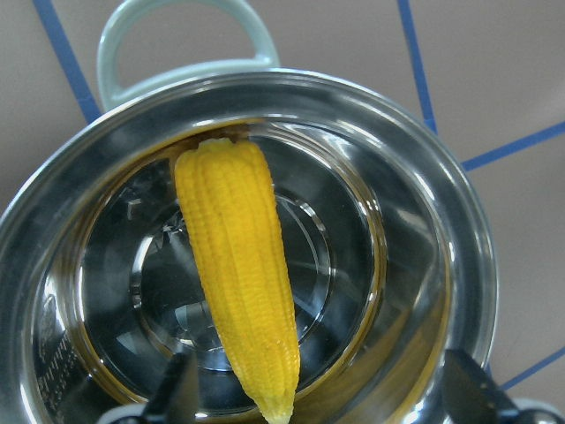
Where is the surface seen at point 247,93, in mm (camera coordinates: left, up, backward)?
(15, 46, -158)

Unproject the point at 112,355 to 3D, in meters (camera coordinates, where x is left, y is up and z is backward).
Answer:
(0.107, -0.089, -0.251)

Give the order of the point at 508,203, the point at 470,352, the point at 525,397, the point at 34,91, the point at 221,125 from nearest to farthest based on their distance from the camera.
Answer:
1. the point at 221,125
2. the point at 470,352
3. the point at 34,91
4. the point at 508,203
5. the point at 525,397

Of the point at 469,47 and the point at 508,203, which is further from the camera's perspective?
the point at 508,203

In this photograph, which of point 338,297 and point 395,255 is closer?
point 395,255

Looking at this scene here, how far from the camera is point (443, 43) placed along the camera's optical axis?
1.062 ft

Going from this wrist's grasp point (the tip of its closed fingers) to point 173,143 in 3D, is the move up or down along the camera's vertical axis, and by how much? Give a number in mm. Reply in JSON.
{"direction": "up", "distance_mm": 87}

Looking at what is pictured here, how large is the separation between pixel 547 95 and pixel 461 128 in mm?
94

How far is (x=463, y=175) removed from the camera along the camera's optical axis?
0.19 meters

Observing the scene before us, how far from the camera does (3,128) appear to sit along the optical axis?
0.814ft

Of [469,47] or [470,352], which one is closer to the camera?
[470,352]

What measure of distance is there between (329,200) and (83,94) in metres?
0.17

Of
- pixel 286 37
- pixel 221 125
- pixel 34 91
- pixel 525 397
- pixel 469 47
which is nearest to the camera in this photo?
pixel 221 125

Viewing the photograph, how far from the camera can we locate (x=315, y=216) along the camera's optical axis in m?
0.28

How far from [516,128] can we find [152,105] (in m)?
0.33

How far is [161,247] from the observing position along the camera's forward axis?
0.849 feet

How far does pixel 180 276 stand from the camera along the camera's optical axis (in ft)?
0.87

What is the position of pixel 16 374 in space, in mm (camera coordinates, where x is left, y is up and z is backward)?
(108, -65, -162)

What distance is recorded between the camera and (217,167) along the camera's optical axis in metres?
0.20

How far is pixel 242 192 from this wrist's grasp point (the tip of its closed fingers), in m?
0.09

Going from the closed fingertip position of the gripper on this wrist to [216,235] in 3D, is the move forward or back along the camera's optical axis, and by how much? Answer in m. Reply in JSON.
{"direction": "forward", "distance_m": 0.044}

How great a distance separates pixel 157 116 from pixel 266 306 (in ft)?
0.38

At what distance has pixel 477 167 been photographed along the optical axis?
1.167ft

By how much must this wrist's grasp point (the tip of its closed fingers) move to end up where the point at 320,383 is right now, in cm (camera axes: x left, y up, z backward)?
(-1.2, -6.2, -12.4)

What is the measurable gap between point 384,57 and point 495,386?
0.841 feet

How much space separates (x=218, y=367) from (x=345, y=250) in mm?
119

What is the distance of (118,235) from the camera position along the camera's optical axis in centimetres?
24.2
